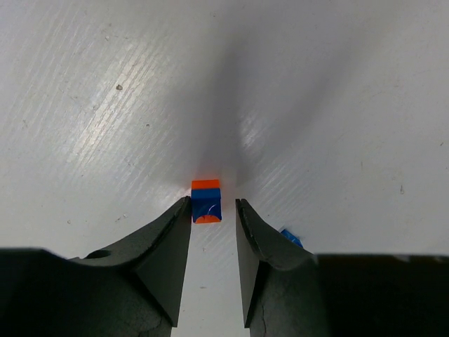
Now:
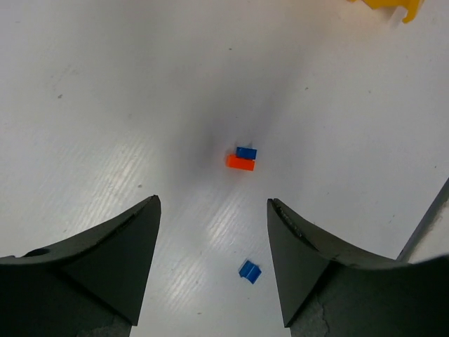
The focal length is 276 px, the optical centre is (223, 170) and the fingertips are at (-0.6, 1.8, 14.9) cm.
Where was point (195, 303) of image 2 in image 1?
[200, 274]
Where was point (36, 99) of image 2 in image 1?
out of view
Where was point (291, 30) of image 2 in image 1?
out of view
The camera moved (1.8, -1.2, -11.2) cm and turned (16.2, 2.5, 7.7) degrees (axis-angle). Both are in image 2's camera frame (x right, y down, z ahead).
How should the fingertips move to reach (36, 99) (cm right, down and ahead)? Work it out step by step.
Same point in image 1: out of view, so can't triangulate
Depth ≈ 22.9 cm
Right of the camera ≈ -15.8 cm
Down from the camera ≈ -6.0 cm
From the fingertips = (right, down, depth) − fingertips = (-15.8, -6.0, 22.9) − (-0.6, 1.8, 14.9) = (-15.2, -7.8, 8.0) cm
Would closing now pinch that exact spot? no
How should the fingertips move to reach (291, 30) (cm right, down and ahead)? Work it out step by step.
Same point in image 1: out of view, so can't triangulate
Depth ≈ 25.4 cm
Right of the camera = (x − centre x) × depth / focal length = (291 − 223) × 25.4 / 276 = 6.3 cm
Down from the camera = (y − centre y) × depth / focal length = (30 − 170) × 25.4 / 276 = -12.9 cm
From the fingertips = (right, down, depth) − fingertips = (6.3, -12.9, 25.4) − (-0.6, 1.8, 14.9) = (6.9, -14.7, 10.5) cm
Would closing now pinch that exact spot? no
